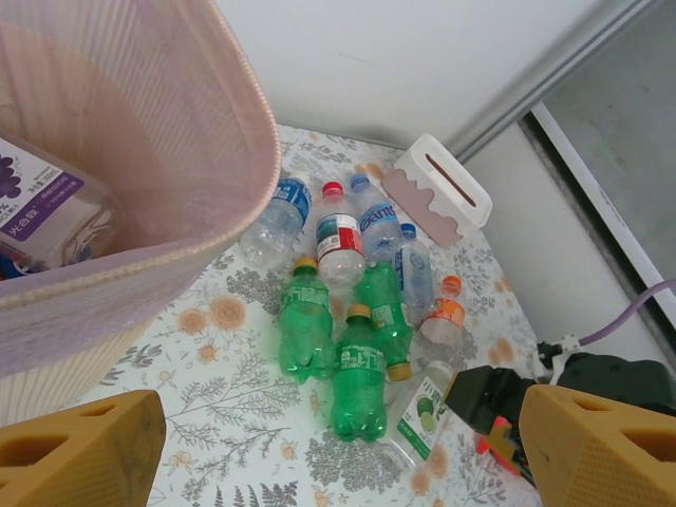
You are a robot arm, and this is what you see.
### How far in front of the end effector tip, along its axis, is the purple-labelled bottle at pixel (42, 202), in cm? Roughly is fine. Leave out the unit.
17

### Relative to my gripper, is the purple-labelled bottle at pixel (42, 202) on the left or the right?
left

